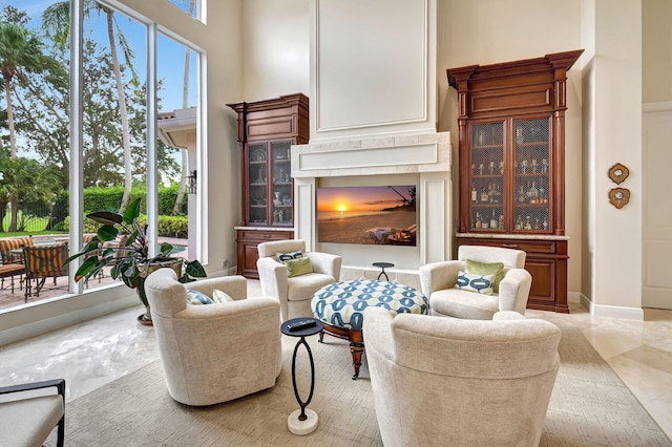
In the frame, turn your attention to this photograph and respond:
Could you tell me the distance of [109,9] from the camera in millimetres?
4188

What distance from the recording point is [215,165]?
18.7 ft

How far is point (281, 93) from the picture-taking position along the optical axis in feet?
19.8

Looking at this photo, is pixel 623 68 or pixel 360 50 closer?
pixel 623 68

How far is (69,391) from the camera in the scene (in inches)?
92.3

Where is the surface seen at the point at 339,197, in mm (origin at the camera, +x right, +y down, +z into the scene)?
(56, -390, 5145)

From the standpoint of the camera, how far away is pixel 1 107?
3.30 metres

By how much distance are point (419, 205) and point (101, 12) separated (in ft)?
15.2

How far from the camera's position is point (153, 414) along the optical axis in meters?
2.07

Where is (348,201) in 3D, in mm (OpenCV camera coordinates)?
(181, -323, 5102)

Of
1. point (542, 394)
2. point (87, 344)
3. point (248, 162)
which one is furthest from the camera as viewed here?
point (248, 162)

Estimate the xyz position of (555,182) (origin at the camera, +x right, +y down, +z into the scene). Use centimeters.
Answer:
(267, -50, 412)

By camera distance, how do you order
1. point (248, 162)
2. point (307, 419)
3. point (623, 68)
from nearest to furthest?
point (307, 419)
point (623, 68)
point (248, 162)

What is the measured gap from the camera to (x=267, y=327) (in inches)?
86.4

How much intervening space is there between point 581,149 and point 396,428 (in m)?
4.49

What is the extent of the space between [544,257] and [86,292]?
539 centimetres

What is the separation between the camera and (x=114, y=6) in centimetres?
418

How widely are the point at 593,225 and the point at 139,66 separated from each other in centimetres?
605

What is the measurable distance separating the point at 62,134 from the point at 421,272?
4139mm

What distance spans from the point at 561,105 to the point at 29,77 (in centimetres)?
584

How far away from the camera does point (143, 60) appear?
15.1ft

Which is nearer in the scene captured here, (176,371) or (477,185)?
(176,371)

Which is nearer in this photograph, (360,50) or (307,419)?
(307,419)
